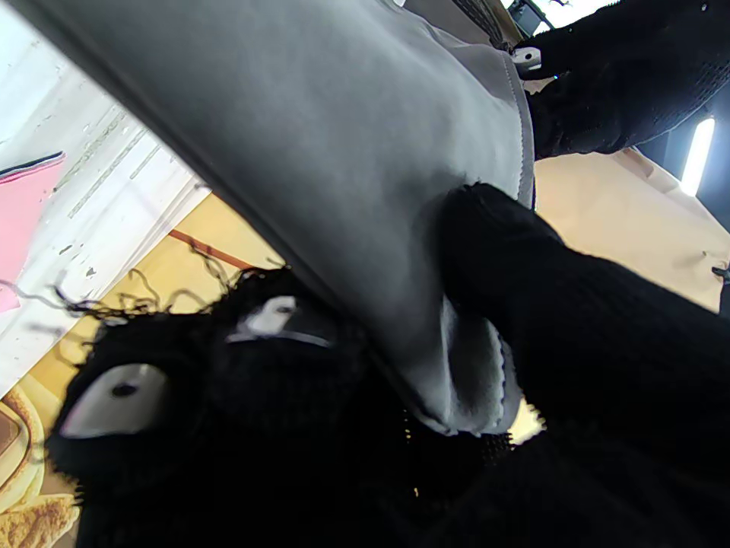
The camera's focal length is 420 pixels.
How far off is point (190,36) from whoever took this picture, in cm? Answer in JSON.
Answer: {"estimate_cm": 6.3}
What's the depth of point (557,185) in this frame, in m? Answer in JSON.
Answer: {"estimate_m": 0.888}
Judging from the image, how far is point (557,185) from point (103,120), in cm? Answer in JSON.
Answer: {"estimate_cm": 86.1}
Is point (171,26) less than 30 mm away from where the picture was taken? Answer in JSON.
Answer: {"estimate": false}
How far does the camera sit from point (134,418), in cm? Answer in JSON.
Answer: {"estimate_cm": 6.1}
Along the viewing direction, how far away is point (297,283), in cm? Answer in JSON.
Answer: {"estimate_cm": 8.4}
